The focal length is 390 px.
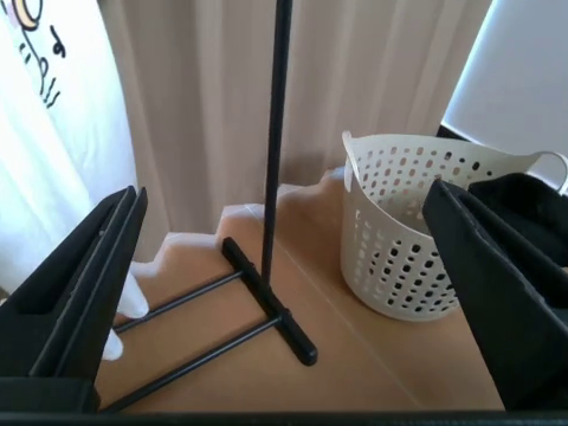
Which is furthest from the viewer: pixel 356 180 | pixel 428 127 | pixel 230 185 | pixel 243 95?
pixel 428 127

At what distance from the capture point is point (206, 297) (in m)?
0.953

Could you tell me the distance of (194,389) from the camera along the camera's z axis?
788 millimetres

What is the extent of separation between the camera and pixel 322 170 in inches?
48.04

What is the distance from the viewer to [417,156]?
1002 mm

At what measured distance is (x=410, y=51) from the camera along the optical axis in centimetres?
112.5

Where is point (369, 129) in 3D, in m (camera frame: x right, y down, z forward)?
(0.275, -0.266, 1.258)

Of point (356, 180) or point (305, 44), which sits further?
point (305, 44)

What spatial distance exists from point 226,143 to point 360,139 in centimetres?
32.7

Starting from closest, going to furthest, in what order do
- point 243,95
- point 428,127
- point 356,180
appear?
point 356,180, point 243,95, point 428,127

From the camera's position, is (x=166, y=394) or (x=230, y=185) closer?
(x=166, y=394)

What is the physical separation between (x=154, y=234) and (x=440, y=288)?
26.86 inches

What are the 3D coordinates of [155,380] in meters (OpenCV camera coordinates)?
(-0.267, 0.351, 0.789)

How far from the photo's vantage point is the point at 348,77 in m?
1.048

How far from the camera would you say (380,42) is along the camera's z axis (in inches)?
40.64

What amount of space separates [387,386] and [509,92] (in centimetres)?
99.2

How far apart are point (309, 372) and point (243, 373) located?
143 mm

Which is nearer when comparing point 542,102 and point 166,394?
point 166,394

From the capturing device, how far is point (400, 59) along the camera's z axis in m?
1.123

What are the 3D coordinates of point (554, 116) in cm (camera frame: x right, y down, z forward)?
(79.0, -28.2, 117.8)

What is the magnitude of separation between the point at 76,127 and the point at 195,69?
345 mm

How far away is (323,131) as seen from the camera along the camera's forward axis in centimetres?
110.6

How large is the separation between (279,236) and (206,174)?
31.5cm
